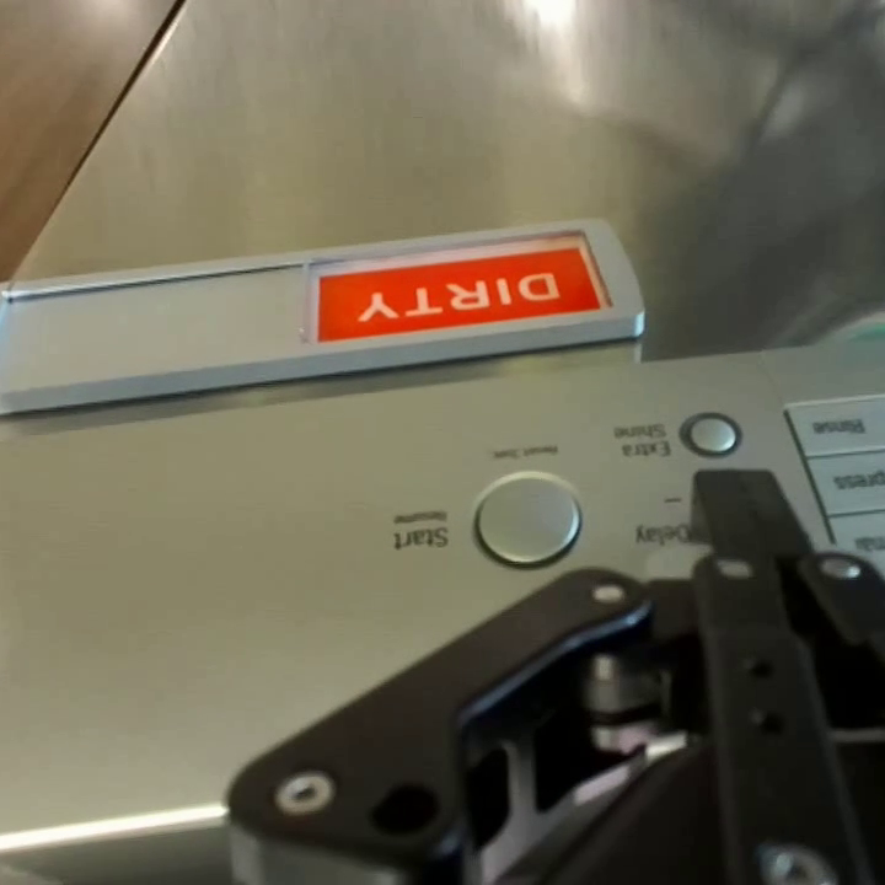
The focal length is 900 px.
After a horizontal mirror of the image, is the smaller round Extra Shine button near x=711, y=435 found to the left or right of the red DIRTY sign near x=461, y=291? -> left
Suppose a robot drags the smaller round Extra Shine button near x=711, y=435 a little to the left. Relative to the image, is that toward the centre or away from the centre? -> toward the centre
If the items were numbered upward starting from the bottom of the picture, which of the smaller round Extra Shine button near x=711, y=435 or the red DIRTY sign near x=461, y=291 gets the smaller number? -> the smaller round Extra Shine button
